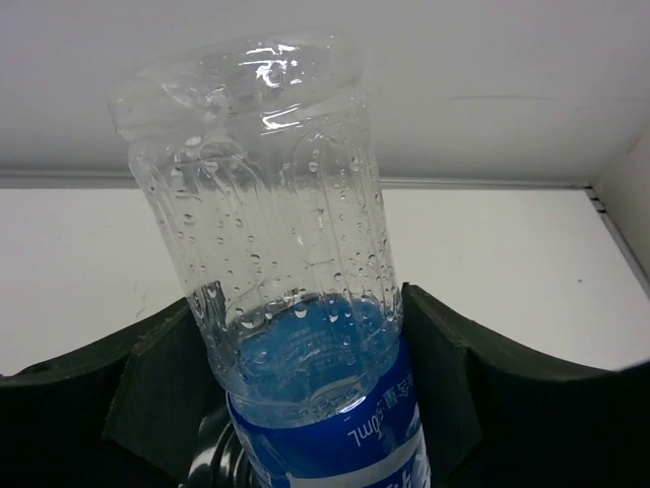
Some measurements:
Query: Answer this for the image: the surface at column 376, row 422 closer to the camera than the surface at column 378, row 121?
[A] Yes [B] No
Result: [A] Yes
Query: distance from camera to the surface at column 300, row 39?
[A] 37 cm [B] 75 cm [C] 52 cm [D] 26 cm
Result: [C] 52 cm
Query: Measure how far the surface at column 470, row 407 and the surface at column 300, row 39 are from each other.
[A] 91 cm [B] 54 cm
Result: [B] 54 cm
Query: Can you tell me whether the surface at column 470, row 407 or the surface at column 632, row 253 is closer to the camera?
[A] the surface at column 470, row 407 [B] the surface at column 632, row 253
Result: [A] the surface at column 470, row 407
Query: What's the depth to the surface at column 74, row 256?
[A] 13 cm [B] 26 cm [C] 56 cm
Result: [C] 56 cm
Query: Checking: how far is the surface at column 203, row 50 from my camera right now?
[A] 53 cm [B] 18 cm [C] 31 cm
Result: [A] 53 cm
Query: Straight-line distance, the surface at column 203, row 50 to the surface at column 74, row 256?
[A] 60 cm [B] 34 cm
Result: [B] 34 cm
